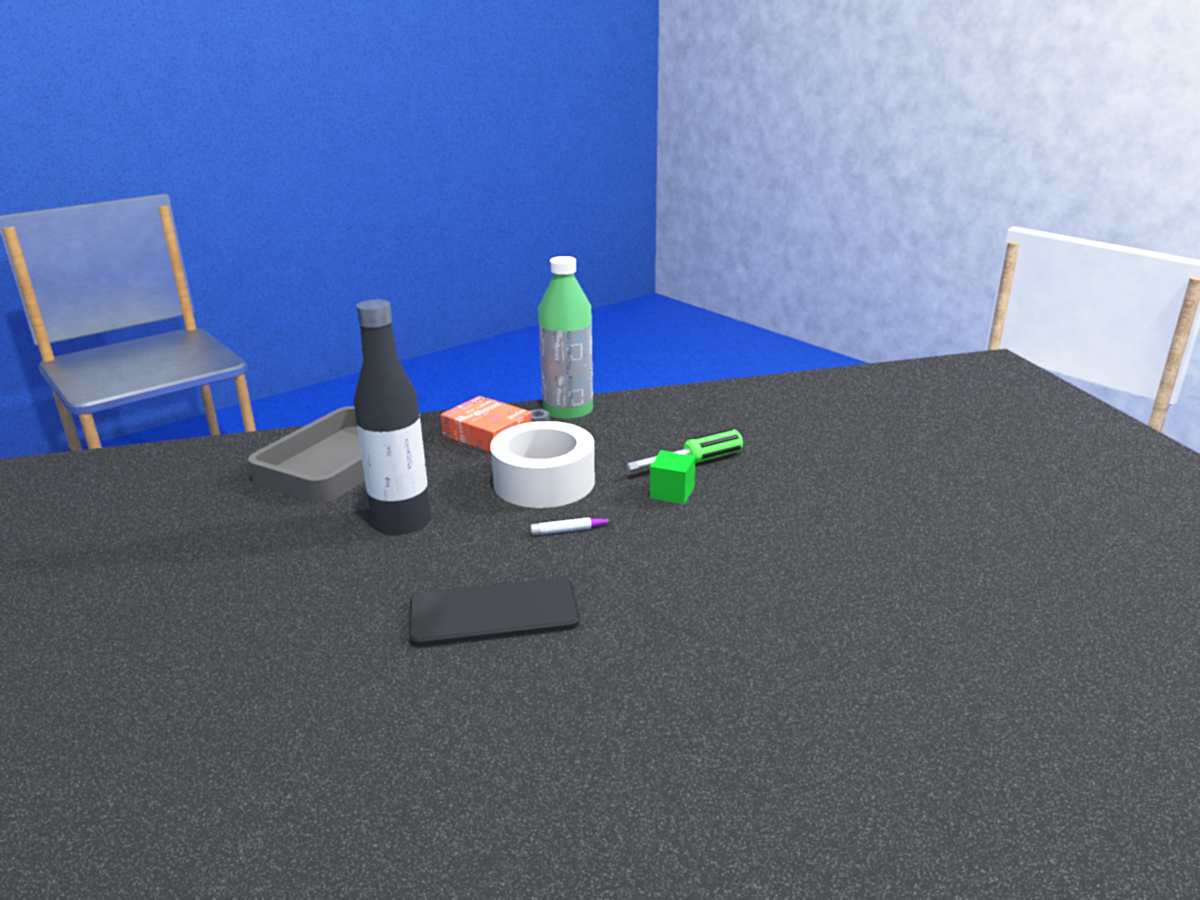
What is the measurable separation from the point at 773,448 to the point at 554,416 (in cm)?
28.0

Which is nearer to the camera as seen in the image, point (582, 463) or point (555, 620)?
point (555, 620)

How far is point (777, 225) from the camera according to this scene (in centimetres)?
377.6

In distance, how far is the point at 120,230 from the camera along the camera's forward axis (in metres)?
2.49

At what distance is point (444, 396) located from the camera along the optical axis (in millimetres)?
3383

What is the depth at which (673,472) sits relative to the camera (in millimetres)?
951

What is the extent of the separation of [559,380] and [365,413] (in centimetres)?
33.0

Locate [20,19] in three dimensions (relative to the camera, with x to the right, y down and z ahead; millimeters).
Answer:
(-1626, -1208, 2557)

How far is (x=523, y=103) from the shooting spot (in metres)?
3.67

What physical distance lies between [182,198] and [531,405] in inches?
91.53

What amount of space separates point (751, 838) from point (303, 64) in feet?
10.29

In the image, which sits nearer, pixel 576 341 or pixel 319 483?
pixel 319 483

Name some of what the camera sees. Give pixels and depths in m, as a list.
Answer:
- tray [314,459]: 1.060 m
- block [672,477]: 0.954 m

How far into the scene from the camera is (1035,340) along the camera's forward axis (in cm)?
207.9

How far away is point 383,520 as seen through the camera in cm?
91.0

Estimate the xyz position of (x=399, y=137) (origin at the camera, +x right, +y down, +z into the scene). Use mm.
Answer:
(-744, -1160, 3383)

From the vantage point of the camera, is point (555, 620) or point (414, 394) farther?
point (414, 394)

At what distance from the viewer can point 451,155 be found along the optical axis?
3.54 metres
